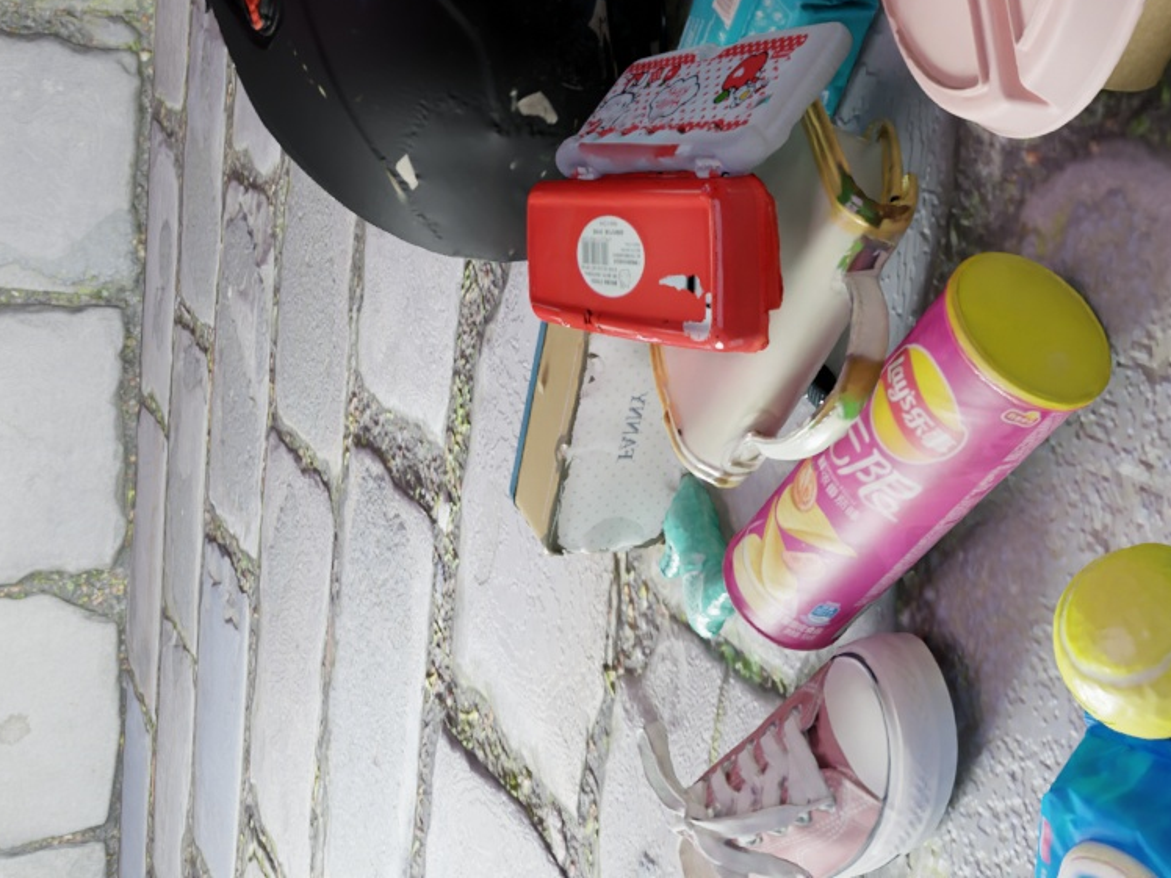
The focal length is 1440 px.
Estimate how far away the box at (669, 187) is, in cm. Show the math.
Edge pixels: (747, 38), (747, 353)
Real size across the line of sight ≈ 14.5 cm
Apparent size = 353 − 38 = 315 px
Distance = focal length × real size ÷ apparent size = 1440 × 14.5 ÷ 315 = 66.3 cm
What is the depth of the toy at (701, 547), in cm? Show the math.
Edge pixels: (685, 474), (701, 637)
Real size across the line of sight ≈ 9.0 cm
Apparent size = √((701 − 685)² + (637 − 474)²) = 164 px
Distance = focal length × real size ÷ apparent size = 1440 × 9.0 ÷ 164 = 79.0 cm
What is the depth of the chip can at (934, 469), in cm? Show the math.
Edge pixels: (741, 617), (1072, 286)
Real size across the line of sight ≈ 19.8 cm
Apparent size = √((1072 − 741)² + (617 − 286)²) = 468 px
Distance = focal length × real size ÷ apparent size = 1440 × 19.8 ÷ 468 = 60.9 cm
